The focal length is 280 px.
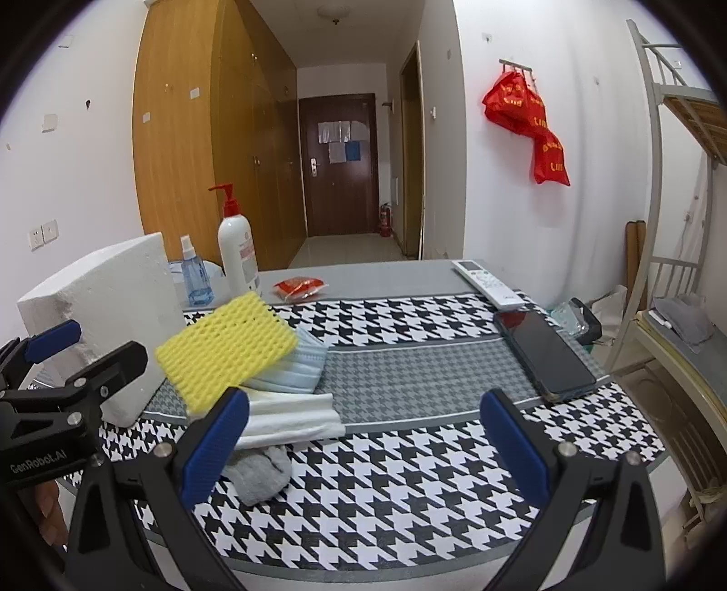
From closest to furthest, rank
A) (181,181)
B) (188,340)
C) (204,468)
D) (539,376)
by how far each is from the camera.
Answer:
(204,468), (188,340), (539,376), (181,181)

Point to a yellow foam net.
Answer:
(225, 348)

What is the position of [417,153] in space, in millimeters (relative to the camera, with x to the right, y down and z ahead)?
(508, -1484, 2325)

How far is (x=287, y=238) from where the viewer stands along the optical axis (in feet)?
9.025

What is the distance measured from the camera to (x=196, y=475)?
6.1cm

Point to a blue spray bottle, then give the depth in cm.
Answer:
[193, 277], 41.4 cm

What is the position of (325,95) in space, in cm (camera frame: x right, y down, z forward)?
(-51.8, -284.6, 287.5)

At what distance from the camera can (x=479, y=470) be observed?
0.170 metres

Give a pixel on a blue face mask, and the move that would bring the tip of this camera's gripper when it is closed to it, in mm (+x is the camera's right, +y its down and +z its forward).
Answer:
[298, 366], offset (-60, 14, 113)

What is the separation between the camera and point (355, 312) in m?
0.389

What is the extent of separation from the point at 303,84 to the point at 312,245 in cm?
231.0

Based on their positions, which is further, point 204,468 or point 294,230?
point 294,230

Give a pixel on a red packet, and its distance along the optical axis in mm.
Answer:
(299, 287), 415 mm

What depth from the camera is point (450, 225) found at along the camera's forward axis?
4.780 feet

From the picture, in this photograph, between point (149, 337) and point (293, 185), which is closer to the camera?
point (149, 337)

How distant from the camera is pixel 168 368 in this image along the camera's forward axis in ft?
0.536

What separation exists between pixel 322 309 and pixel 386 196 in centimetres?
356.6

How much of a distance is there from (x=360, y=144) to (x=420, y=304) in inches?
141.09

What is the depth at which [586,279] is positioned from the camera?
1395 mm

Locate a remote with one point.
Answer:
(489, 282)

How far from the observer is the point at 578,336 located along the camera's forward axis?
1.162 meters

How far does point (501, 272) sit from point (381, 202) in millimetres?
2649

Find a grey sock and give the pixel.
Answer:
(261, 473)
